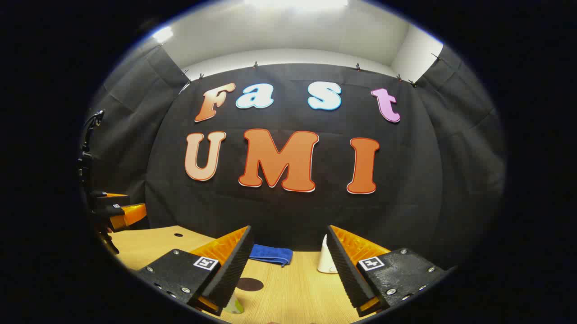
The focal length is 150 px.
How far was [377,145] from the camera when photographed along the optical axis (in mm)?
590

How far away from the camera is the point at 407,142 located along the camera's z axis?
0.578 m

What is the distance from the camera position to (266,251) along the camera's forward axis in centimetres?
51.4

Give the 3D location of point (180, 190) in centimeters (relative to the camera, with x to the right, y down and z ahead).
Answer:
(-58.2, 15.2, 59.7)

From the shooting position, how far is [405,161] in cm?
56.2

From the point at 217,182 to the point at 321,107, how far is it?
654 millimetres

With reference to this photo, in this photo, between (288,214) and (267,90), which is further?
(267,90)

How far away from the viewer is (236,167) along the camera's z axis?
2.013 ft

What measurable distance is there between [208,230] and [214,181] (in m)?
0.306

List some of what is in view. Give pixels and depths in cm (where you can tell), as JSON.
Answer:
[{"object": "blue cloth", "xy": [271, 254], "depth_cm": 49.3}, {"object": "dark round coaster", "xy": [250, 284]}]

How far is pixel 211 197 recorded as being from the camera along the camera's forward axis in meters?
0.601

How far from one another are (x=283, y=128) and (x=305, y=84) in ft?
1.241

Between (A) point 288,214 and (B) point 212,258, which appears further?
(A) point 288,214

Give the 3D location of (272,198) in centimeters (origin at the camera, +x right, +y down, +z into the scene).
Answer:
(-7.3, 15.4, 58.3)

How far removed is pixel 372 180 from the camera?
0.563 m

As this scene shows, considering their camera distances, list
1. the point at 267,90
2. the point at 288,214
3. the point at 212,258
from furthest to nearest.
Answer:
1. the point at 267,90
2. the point at 288,214
3. the point at 212,258

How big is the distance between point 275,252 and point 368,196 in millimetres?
491

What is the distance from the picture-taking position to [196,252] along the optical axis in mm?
75
